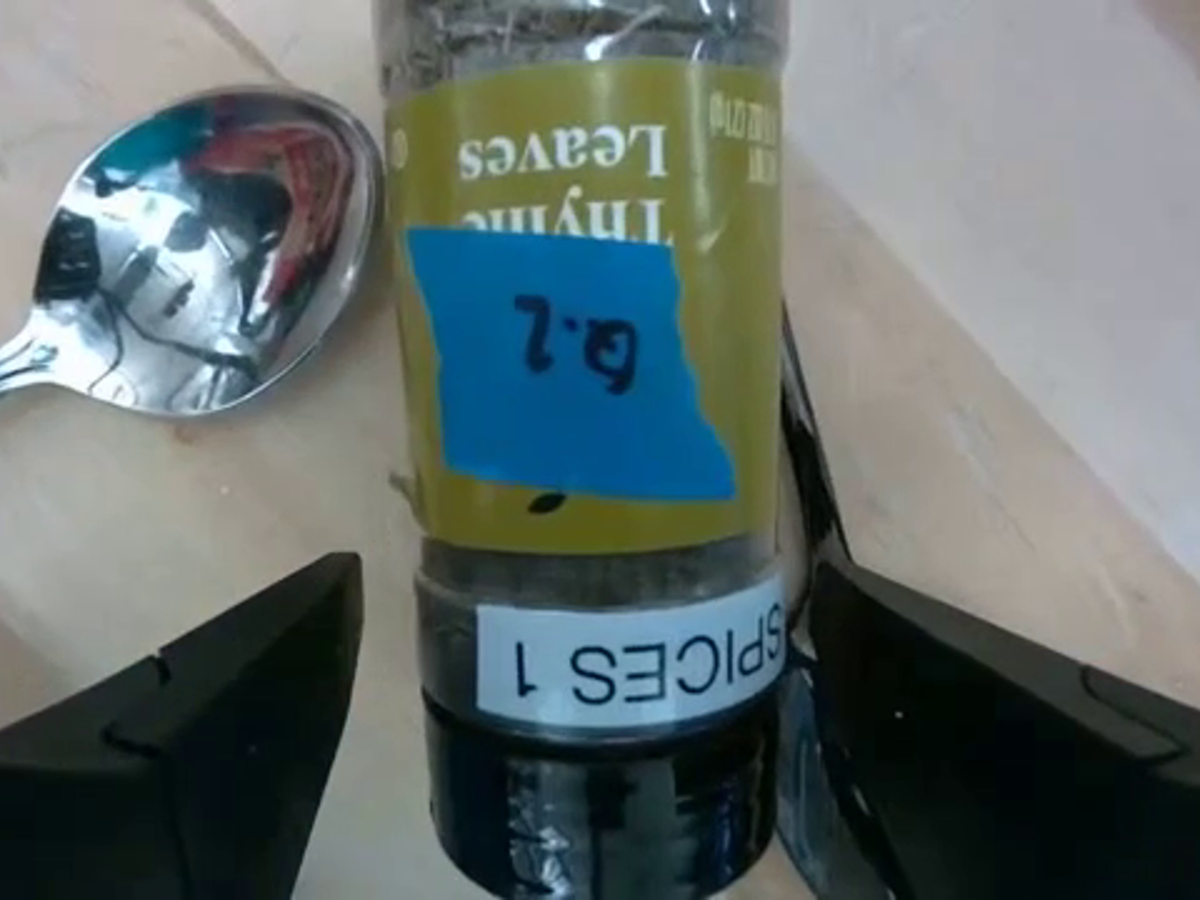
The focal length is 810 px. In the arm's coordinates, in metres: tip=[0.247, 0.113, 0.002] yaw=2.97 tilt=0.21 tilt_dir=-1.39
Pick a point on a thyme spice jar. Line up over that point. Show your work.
Thyme spice jar: at (576, 376)
Where the gripper would land: (593, 591)
Gap right in the picture ≈ -0.002 m
Gap up in the picture ≈ 0.031 m
Picture right, in the arm's axes = (cos(yaw), sin(yaw)) = (cos(2.97), sin(2.97)) = (-0.985, 0.171)
Picture up, in the arm's axes = (-sin(yaw), cos(yaw)) = (-0.171, -0.985)
Move = gap right * picture right + gap up * picture up = -0.002 * (-0.985, 0.171) + 0.031 * (-0.171, -0.985) = (-0.003, -0.031) m
New position = tip + move = (0.247, 0.113) + (-0.003, -0.031) = (0.244, 0.082) m
Length of the move = sqrt((-0.003)^2 + (-0.031)^2) = 0.031 m
Lined up already (within 0.02 m)? 0.031 >= 0.02, so no
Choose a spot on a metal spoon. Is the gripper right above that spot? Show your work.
Metal spoon: at (203, 238)
Where the gripper would land: (593, 591)
Gap right in the picture ≈ -0.048 m
Gap up in the picture ≈ 0.045 m
Picture right, in the arm's axes = (cos(yaw), sin(yaw)) = (cos(2.97), sin(2.97)) = (-0.985, 0.171)
Picture up, in the arm's axes = (-sin(yaw), cos(yaw)) = (-0.171, -0.985)
Move = gap right * picture right + gap up * picture up = -0.048 * (-0.985, 0.171) + 0.045 * (-0.171, -0.985) = (0.040, -0.053) m
New position = tip + move = (0.247, 0.113) + (0.040, -0.053) = (0.287, 0.060) m
Length of the move = sqrt(0.040^2 + (-0.053)^2) = 0.066 m
Lined up (within 0.02 m)? 0.066 >= 0.02, so no
